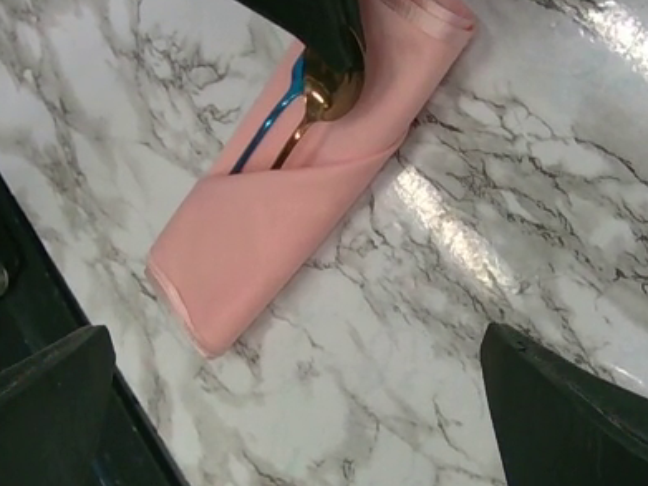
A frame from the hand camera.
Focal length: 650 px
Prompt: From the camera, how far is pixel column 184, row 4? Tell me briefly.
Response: Pixel column 184, row 4 has a depth from the camera of 420 mm.

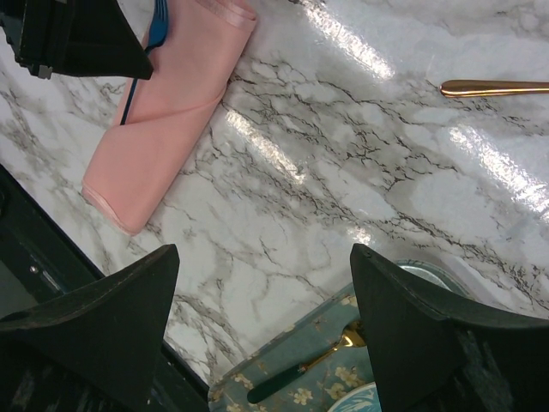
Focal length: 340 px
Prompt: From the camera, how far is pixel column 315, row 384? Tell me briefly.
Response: Pixel column 315, row 384 has a depth from the camera of 330 mm.

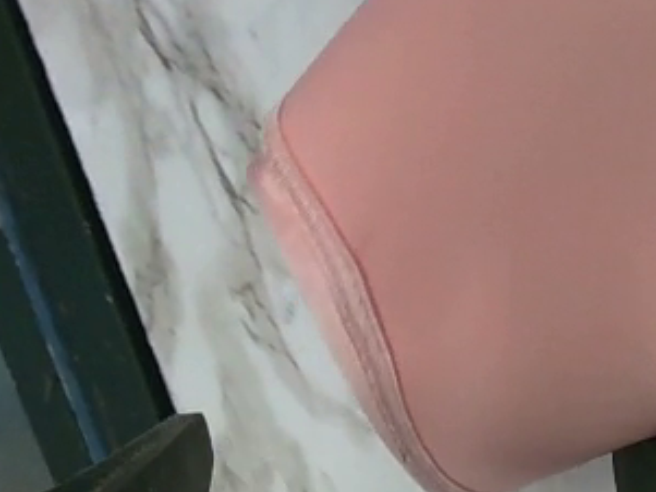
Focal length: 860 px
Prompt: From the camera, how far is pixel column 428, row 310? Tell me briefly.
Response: Pixel column 428, row 310 has a depth from the camera of 135 mm.

